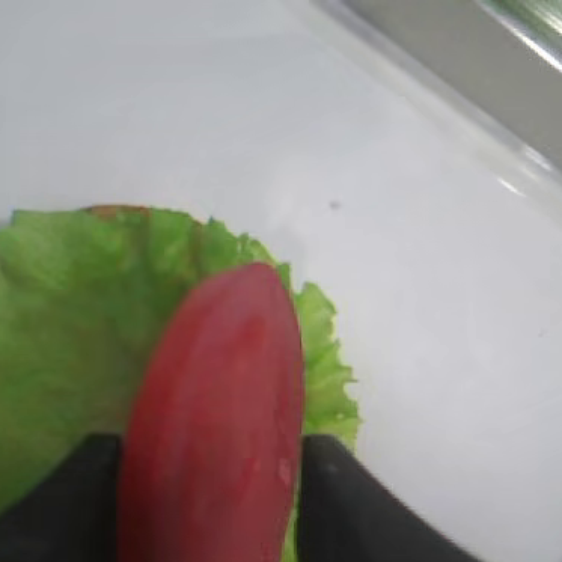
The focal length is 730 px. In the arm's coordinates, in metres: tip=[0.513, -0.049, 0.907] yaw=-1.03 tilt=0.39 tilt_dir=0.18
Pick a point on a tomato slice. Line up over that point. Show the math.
Tomato slice: at (210, 458)
Going straight down, the gripper lands at: (214, 489)
Error right in the picture: about -0.003 m
Error up in the picture: about 0.007 m
Picture right, in the arm's axes = (cos(yaw), sin(yaw)) = (cos(-1.03), sin(-1.03)) = (0.515, -0.857)
Picture up, in the arm's axes = (-sin(yaw), cos(yaw)) = (0.857, 0.515)
Move = error right * picture right + error up * picture up = -0.003 * (0.515, -0.857) + 0.007 * (0.857, 0.515) = (0.004, 0.006) m
Target = tip + move = (0.513, -0.049) + (0.004, 0.006) = (0.517, -0.043) m
Length of the move = sqrt(0.004^2 + 0.006^2) = 0.007 m
Lined up already (within 0.02 m)? 0.007 < 0.02, so yes
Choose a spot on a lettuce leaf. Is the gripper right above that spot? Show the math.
Lettuce leaf: at (26, 339)
Going straight down, the gripper lands at: (214, 489)
Error right in the picture: about -0.036 m
Error up in the picture: about 0.024 m
Picture right, in the arm's axes = (cos(yaw), sin(yaw)) = (cos(-1.03), sin(-1.03)) = (0.515, -0.857)
Picture up, in the arm's axes = (-sin(yaw), cos(yaw)) = (0.857, 0.515)
Move = error right * picture right + error up * picture up = -0.036 * (0.515, -0.857) + 0.024 * (0.857, 0.515) = (0.002, 0.043) m
Target = tip + move = (0.513, -0.049) + (0.002, 0.043) = (0.515, -0.006) m
Length of the move = sqrt(0.002^2 + 0.043^2) = 0.043 m
Lined up (within 0.02 m)? 0.043 >= 0.02, so no
